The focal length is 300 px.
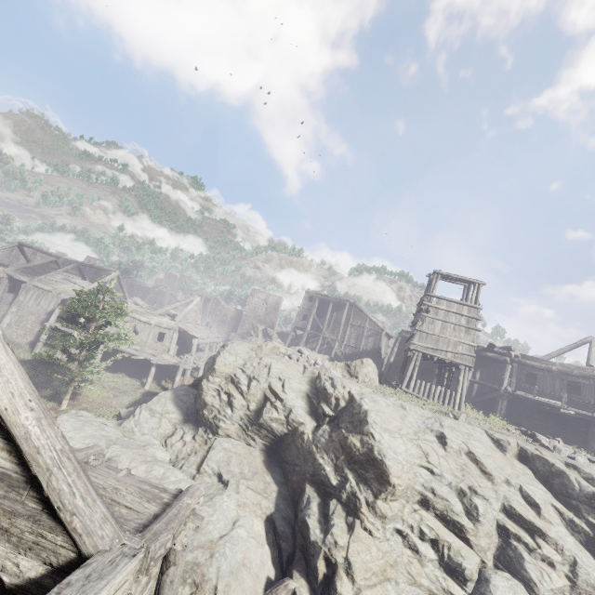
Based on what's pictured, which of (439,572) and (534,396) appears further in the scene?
(534,396)

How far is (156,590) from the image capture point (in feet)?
17.9

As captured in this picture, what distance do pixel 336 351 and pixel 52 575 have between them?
38.3m

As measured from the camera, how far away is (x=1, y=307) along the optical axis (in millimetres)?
28109

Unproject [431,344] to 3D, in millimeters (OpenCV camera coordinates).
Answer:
(8530, 2981, 18891)

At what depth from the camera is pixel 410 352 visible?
1906cm

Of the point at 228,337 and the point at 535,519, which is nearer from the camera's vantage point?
the point at 535,519

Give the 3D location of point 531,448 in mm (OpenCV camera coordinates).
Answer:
(9879, 6383, 12570)

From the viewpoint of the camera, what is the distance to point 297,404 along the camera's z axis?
12695 mm

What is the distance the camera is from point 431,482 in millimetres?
9875

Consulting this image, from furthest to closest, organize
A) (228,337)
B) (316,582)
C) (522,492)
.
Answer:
(228,337), (522,492), (316,582)

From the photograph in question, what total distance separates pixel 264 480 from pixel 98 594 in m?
9.73

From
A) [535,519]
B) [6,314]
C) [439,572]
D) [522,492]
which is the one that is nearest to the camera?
[439,572]

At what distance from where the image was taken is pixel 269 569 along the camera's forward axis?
9.02 m

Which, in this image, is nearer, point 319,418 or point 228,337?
point 319,418

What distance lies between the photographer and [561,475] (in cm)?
1138

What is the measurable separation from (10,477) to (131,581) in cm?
199

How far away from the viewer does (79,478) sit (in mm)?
3697

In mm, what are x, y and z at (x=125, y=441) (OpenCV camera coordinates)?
(-7346, 6118, 12672)

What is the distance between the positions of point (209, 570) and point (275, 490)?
377 cm

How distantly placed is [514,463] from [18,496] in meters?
15.2

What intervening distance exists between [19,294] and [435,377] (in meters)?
37.6

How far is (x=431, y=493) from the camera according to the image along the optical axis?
9.60m
